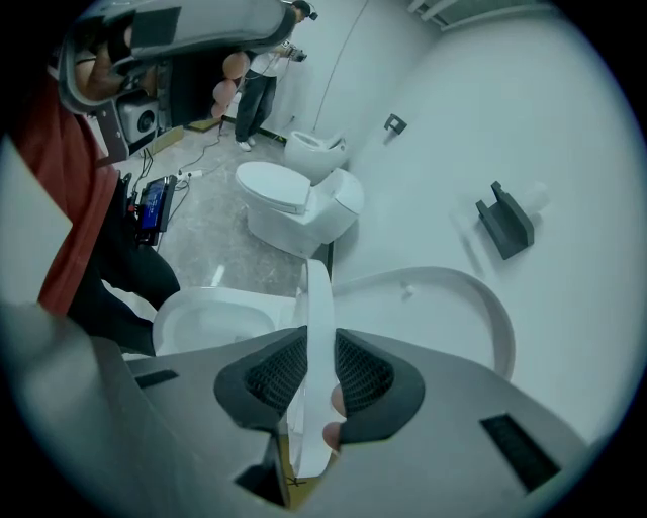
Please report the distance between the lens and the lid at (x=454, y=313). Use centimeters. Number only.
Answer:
22.6
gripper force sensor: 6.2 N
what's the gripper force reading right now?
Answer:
6.2 N
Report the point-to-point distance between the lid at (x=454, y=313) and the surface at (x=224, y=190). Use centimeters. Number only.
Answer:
145.0
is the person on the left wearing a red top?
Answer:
Yes, the person on the left has a red top on.
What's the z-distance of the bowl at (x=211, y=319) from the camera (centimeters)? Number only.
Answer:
50.3
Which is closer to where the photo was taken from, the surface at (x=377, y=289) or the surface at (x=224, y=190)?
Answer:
surface at (x=377, y=289)
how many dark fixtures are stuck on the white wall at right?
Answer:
There are two dark fixtures on the wall.
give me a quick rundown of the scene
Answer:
Wrist-style fisheye view of a white-walled room with white toilets lined up along the wall on a grey floor. The gripper jaws are around a thin white panel at the nearest fixture. One person in a red top stands close on the left, and another is standing farther back.
